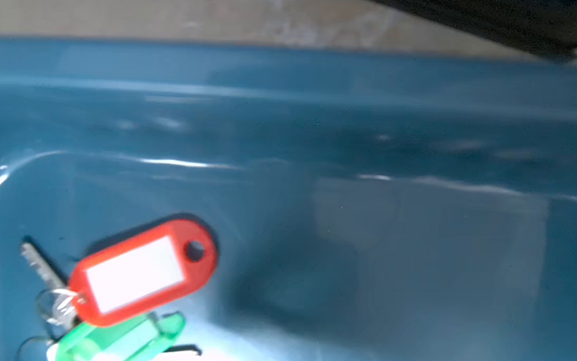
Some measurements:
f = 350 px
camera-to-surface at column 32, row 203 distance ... 10.6 cm
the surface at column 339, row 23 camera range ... 10.8 cm
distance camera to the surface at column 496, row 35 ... 10.7 cm
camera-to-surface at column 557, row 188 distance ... 11.3 cm
